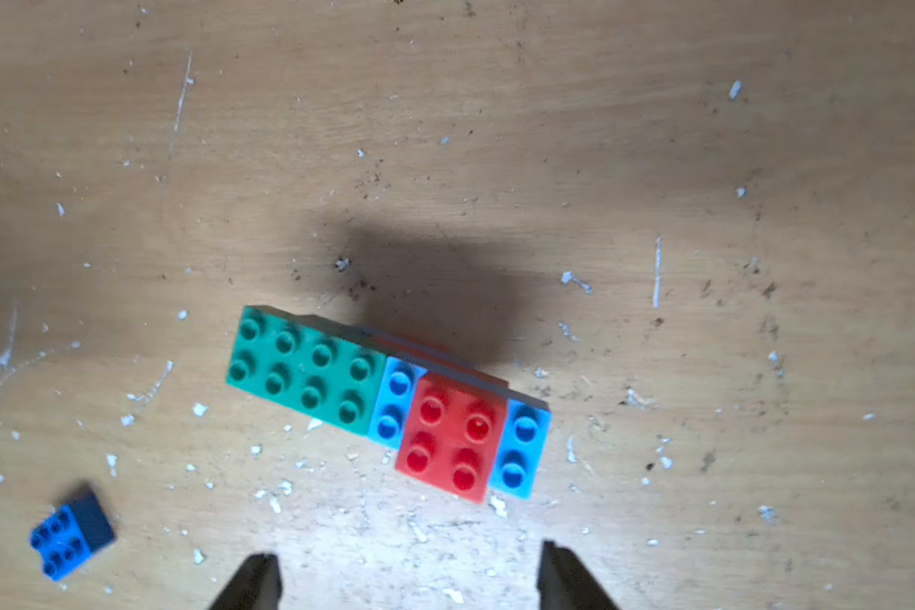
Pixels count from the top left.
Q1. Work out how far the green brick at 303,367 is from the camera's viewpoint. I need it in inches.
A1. About 7.9 inches.

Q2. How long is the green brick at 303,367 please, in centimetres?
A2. 6.0 centimetres.

